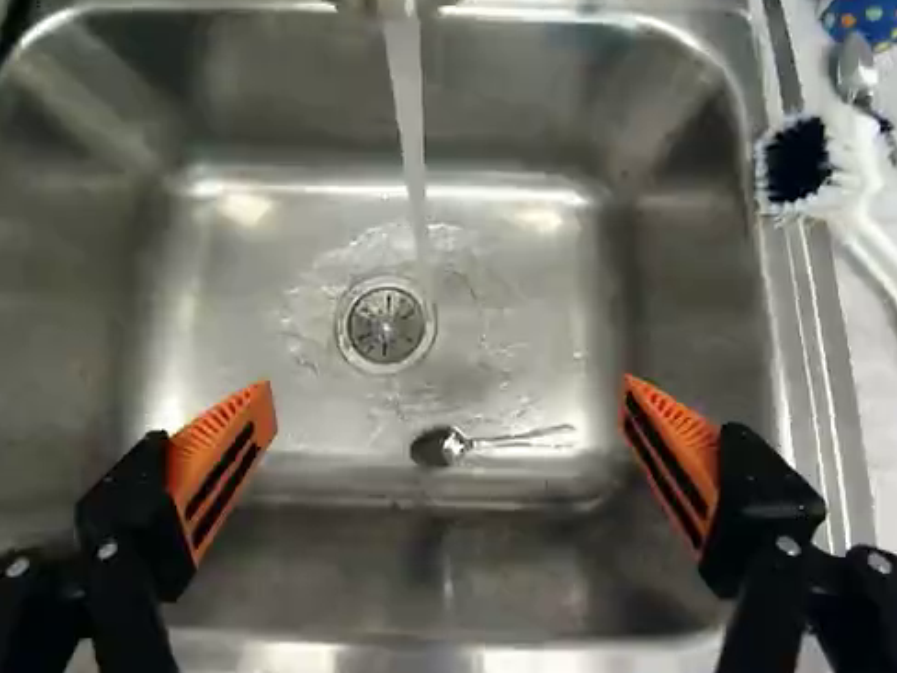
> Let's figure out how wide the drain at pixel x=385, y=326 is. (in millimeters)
99 millimeters.
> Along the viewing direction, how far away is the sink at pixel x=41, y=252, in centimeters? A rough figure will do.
34 centimeters.
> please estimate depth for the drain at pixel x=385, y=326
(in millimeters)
493 millimeters.
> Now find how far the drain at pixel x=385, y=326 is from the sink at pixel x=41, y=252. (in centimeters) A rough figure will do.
30 centimeters.
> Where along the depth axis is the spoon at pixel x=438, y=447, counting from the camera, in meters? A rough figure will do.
0.46 meters.
